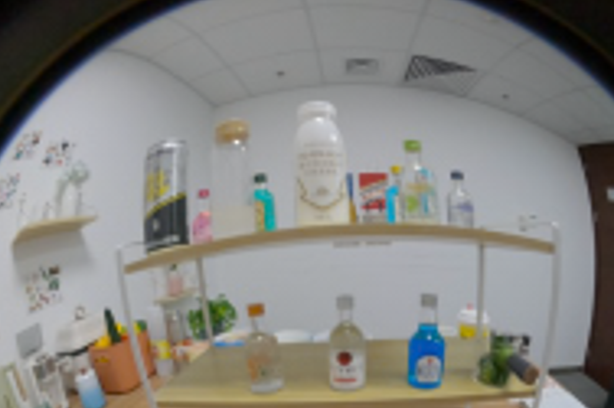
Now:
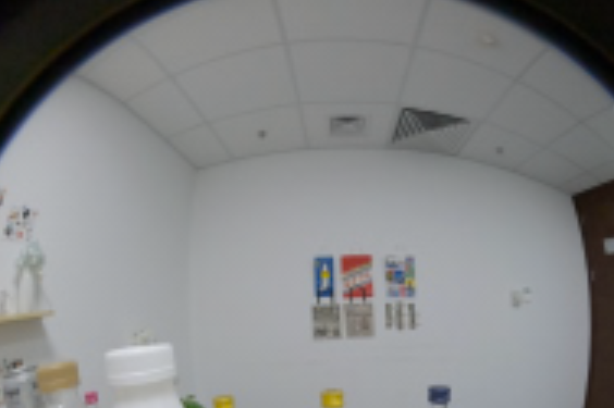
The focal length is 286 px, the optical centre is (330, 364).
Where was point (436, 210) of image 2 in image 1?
[446, 139]
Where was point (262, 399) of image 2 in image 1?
[284, 305]
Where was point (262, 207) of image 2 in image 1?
[282, 133]
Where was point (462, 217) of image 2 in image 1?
[470, 147]
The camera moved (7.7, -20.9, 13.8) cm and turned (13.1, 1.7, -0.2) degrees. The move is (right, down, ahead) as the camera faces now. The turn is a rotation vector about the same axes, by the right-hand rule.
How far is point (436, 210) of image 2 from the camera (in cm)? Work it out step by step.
Match in image 1: (446, 139)
Lens distortion: too large to triangulate
Depth by eye ≈ 174.8 cm
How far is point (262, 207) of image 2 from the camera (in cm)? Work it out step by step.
Match in image 1: (282, 133)
Lens distortion: too large to triangulate
Depth by eye ≈ 177.7 cm
